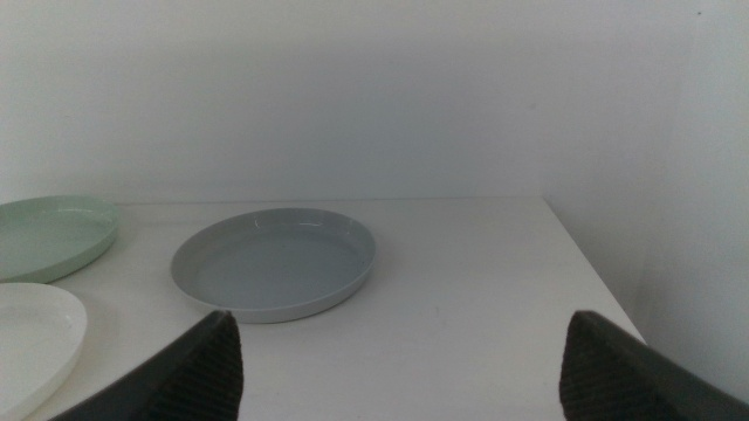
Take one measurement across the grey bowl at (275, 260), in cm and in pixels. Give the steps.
Real span: about 18.2 cm
Edge pixels: (171, 266), (371, 266)
Apparent span = 371 - 171 = 200 px
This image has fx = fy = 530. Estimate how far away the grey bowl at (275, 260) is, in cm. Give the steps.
Distance = focal length * real span / apparent span = 530 * 18.2 / 200 = 48.2 cm
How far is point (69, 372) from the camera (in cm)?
37.2
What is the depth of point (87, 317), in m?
0.416
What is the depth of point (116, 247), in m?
0.557
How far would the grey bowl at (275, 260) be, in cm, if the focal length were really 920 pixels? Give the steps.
Distance = focal length * real span / apparent span = 920 * 18.2 / 200 = 83.7 cm
